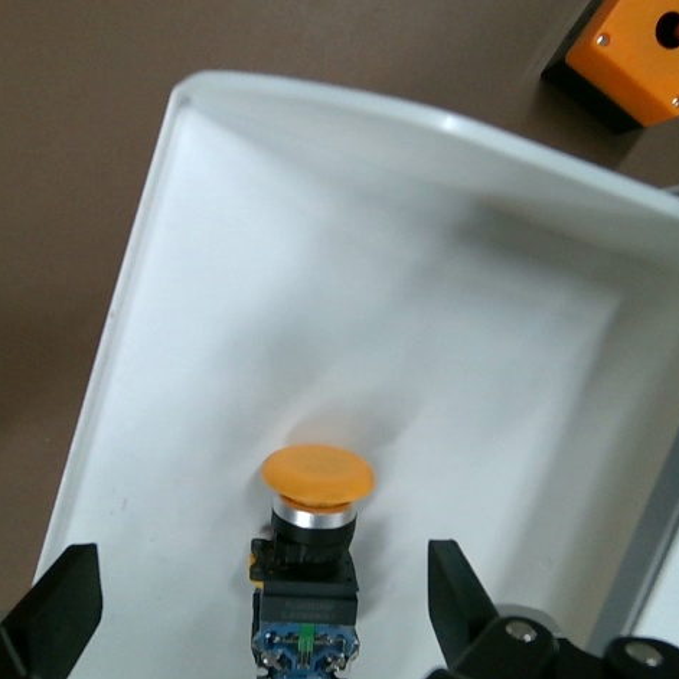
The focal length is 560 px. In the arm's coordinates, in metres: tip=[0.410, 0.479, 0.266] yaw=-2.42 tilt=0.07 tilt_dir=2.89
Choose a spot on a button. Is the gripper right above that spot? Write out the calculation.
Button: pixel (316, 476)
Going straight down, the gripper lands at: (265, 488)
Offset right in the image ≈ 0.017 m
Offset up in the image ≈ 0.015 m
Image right, in the arm's axes = (cos(yaw), sin(yaw)) = (cos(-2.42), sin(-2.42)) = (-0.751, -0.661)
Image up, in the arm's axes = (-sin(yaw), cos(yaw)) = (0.661, -0.751)
Move = offset right × image right + offset up × image up = 0.017 × (-0.751, -0.661) + 0.015 × (0.661, -0.751) = (-0.003, -0.023) m
Goal = tip + move = (0.410, 0.479) + (-0.003, -0.023) = (0.407, 0.456) m
Length of the move = √((-0.003)² + (-0.023)²) = 0.023 m
Lined up (within 0.02 m)? 0.023 ≥ 0.02, so no
